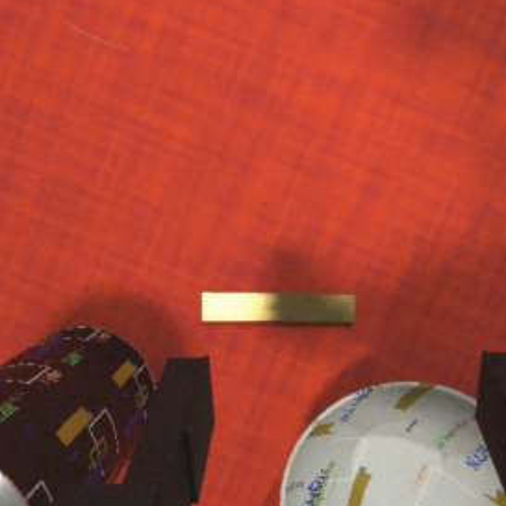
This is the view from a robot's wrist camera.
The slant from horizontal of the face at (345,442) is 41°.
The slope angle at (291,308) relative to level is 0°.
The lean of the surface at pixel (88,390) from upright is 0°.
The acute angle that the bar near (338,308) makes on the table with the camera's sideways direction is 0°.
